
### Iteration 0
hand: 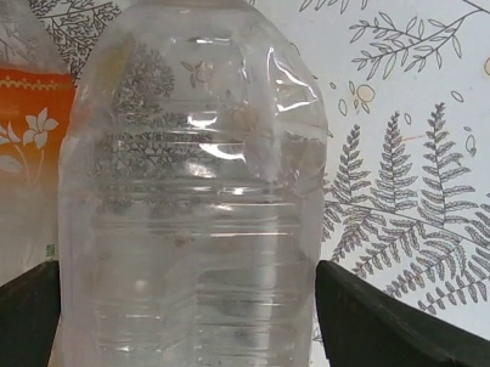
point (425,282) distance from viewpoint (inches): 9.2
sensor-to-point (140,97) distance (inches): 5.4
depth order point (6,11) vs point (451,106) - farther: point (451,106)

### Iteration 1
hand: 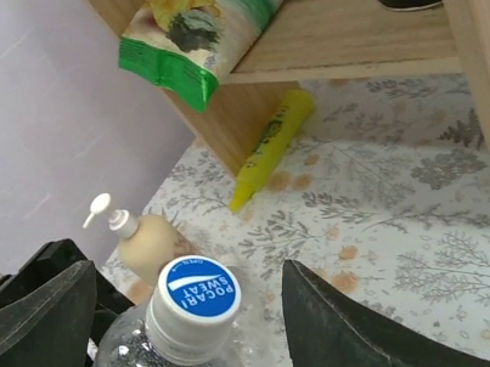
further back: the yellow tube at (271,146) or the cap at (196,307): yellow tube
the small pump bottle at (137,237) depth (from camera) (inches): 22.1
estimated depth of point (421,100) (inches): 25.6
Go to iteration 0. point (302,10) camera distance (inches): 7.8

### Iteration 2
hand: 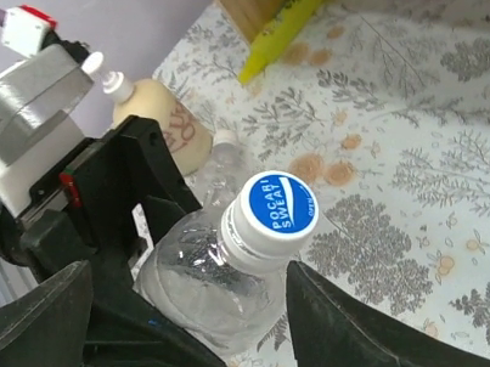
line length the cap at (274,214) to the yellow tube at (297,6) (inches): 20.6
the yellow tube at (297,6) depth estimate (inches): 25.0
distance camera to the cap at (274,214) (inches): 6.8

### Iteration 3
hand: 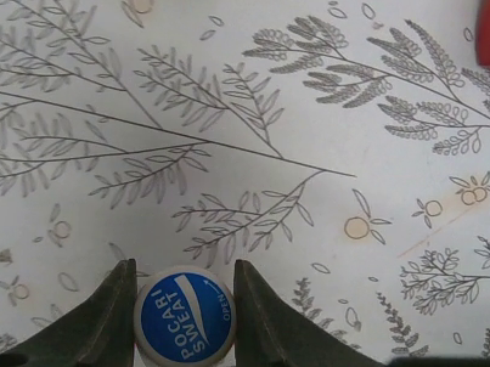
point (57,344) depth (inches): 3.1
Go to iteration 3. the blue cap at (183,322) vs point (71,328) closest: point (71,328)
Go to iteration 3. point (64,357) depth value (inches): 2.8
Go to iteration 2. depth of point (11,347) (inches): 3.1
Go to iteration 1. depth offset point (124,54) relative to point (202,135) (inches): -4.2
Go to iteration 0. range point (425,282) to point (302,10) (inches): 5.4
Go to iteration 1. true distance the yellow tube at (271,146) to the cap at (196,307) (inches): 21.7
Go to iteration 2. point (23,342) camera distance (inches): 3.3
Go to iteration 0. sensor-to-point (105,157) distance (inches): 5.3
